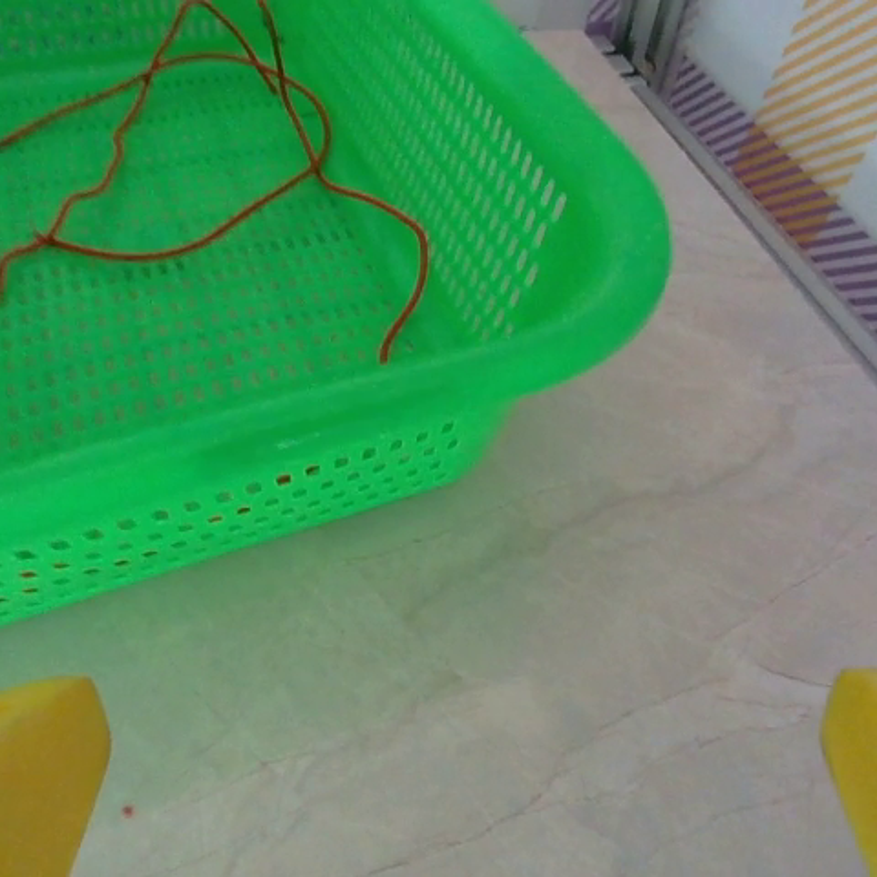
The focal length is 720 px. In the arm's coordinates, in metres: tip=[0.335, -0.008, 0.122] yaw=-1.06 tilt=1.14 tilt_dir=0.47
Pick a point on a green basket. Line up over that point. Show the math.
Green basket: pixel (260, 446)
Going straight down, the gripper lands at: (426, 858)
Gap right in the picture ≈ -0.037 m
Gap up in the picture ≈ 0.055 m
Picture right, in the arm's axes = (cos(yaw), sin(yaw)) = (cos(-1.06), sin(-1.06)) = (0.489, -0.872)
Picture up, in the arm's axes = (-sin(yaw), cos(yaw)) = (0.872, 0.489)
Move = gap right · picture right + gap up · picture up = -0.037 · (0.489, -0.872) + 0.055 · (0.872, 0.489) = (0.030, 0.059) m
Target = tip + move = (0.335, -0.008) + (0.030, 0.059) = (0.365, 0.051) m
Distance to move = √(0.030² + 0.059²) = 0.066 m
Already lined up (within 0.02 m)? 0.066 ≥ 0.02, so no
